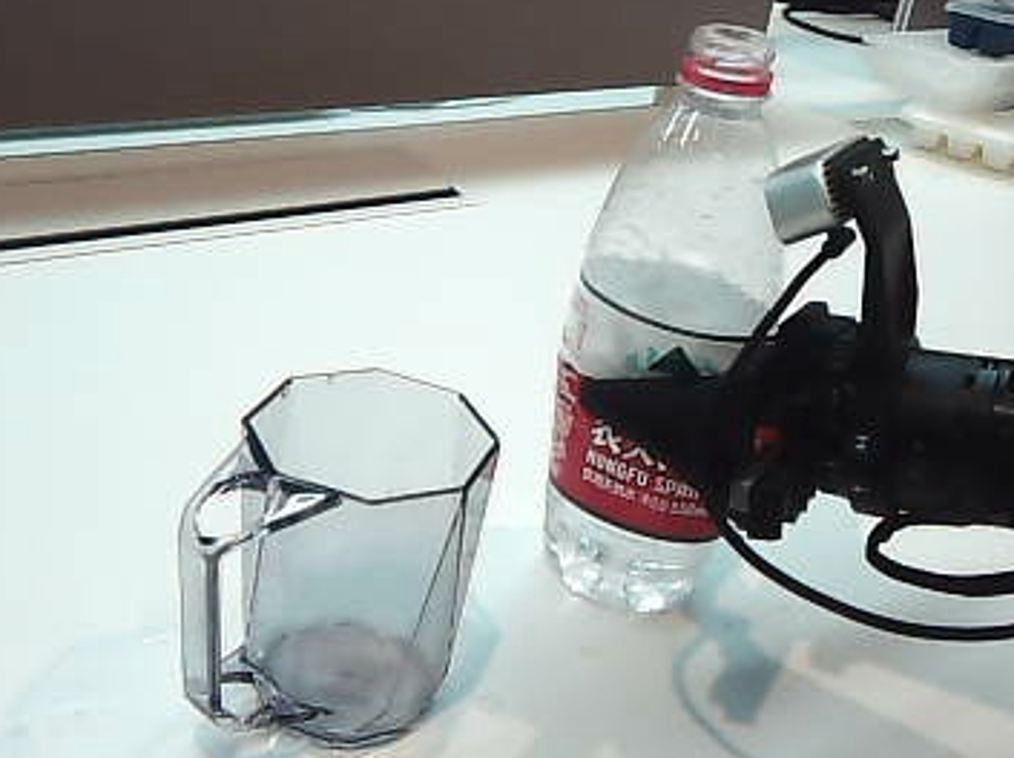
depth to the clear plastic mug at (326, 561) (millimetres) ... 396
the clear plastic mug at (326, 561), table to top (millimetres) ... 103
